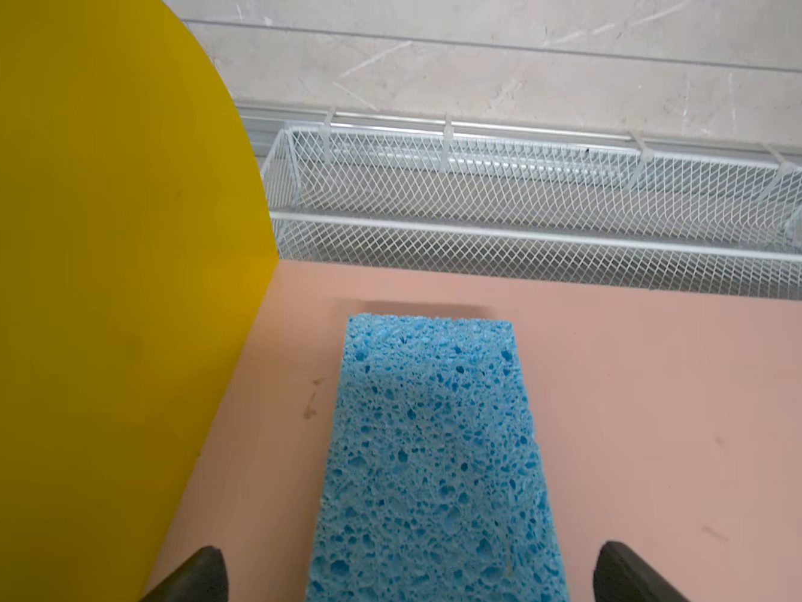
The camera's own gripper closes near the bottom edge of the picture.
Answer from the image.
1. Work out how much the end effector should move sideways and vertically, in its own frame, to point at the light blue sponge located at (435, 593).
Right 0.007 m and down 0.021 m.
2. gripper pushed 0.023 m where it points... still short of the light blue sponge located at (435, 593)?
No.
